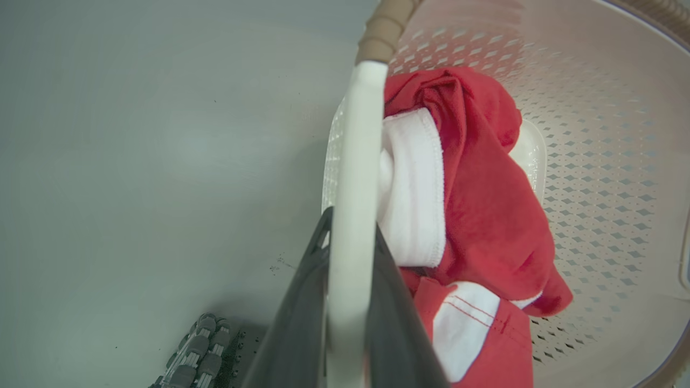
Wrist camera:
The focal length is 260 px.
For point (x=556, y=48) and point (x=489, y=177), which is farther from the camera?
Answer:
point (x=556, y=48)
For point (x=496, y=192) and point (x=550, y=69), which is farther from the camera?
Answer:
point (x=550, y=69)
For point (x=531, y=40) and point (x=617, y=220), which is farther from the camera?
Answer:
point (x=617, y=220)
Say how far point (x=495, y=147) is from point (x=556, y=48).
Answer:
9.3 centimeters
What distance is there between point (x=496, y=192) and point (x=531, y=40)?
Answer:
10.1 centimeters
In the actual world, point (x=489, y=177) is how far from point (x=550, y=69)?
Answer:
11.6 centimeters
